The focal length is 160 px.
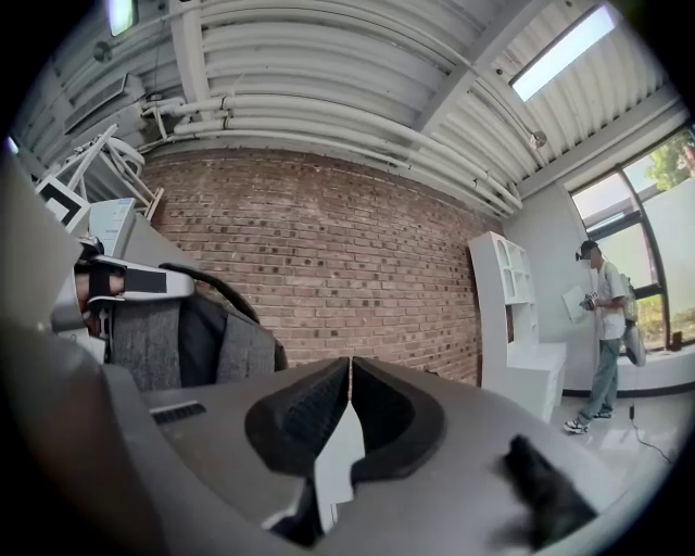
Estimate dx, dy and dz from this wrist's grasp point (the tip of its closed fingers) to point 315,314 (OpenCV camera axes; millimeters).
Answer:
(-197, 150, 798)

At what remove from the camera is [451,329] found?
3.861 ft

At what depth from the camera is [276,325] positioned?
82.7 centimetres

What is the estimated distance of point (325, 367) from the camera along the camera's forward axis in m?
0.092

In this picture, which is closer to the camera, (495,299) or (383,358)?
(383,358)

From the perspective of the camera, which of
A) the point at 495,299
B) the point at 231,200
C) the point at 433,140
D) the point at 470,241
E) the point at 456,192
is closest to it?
the point at 231,200

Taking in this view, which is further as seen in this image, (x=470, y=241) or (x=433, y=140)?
(x=470, y=241)

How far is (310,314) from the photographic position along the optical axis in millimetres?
895

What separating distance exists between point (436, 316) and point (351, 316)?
0.678 meters

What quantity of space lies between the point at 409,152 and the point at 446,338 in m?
1.549

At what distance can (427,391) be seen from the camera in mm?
61

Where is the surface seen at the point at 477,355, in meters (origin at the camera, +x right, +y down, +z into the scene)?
(1.170, 0.718, 1.218)

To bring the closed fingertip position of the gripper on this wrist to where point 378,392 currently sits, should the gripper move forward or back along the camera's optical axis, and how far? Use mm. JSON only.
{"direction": "back", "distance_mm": 31}

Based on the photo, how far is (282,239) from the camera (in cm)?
94.3

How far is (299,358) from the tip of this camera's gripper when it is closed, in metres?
0.861

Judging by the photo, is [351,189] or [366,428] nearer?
[366,428]

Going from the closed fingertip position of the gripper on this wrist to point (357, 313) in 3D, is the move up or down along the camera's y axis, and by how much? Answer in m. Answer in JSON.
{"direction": "down", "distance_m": 0.158}

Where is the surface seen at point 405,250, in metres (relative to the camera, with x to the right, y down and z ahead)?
(0.412, -0.216, 1.201)

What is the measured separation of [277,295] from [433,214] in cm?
150.8

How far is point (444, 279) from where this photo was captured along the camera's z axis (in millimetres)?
1265

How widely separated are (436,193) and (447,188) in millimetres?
237

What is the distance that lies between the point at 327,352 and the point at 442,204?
68.80 inches

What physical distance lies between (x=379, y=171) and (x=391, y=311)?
1247 millimetres

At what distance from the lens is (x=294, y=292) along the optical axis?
897mm

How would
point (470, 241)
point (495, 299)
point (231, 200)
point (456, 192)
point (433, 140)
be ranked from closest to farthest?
point (231, 200) → point (433, 140) → point (495, 299) → point (470, 241) → point (456, 192)

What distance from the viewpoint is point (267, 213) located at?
0.948m

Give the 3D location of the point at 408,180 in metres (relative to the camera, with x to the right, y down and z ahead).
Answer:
(0.570, -0.974, 1.436)
